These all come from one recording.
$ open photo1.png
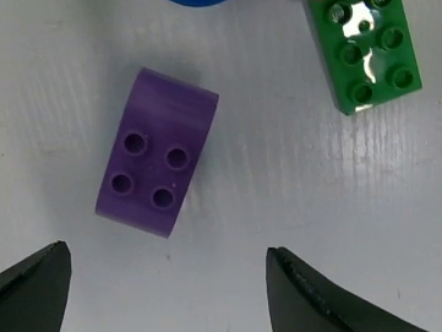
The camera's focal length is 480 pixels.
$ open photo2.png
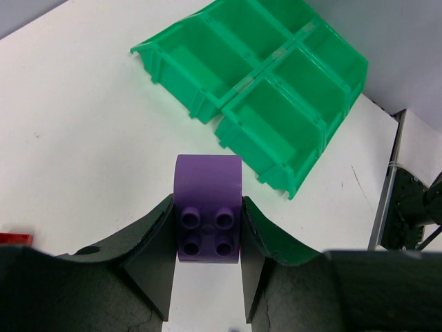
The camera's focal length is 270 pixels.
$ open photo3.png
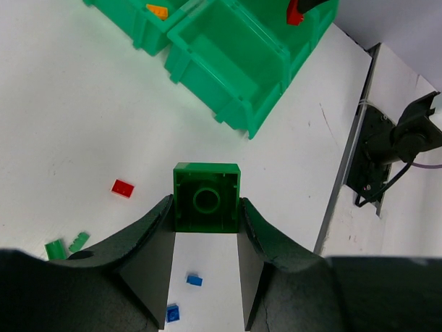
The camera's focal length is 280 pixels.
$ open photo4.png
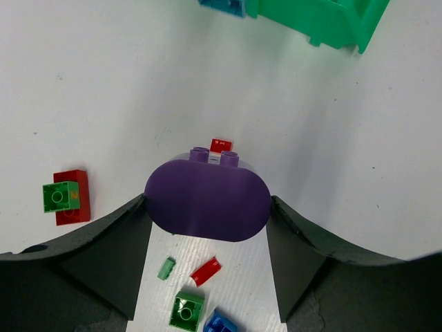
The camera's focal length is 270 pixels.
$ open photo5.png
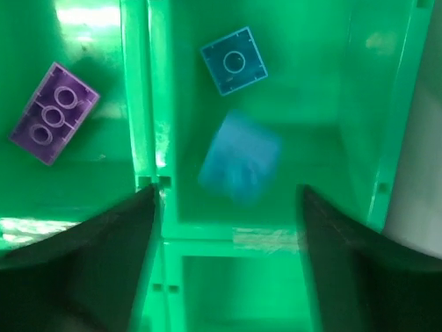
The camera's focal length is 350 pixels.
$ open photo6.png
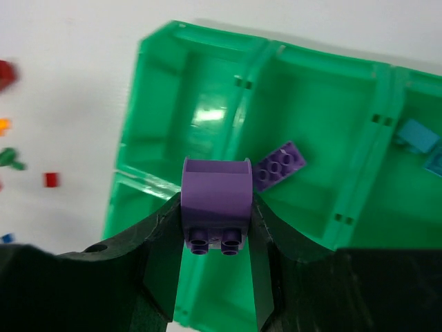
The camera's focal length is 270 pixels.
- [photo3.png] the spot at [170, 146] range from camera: 403 mm
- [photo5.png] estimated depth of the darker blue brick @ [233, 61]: 206 mm
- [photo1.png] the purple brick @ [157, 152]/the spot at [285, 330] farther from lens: the purple brick @ [157, 152]
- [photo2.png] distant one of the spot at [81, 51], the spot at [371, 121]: the spot at [371, 121]
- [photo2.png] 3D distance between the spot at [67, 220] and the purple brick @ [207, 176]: 299 mm
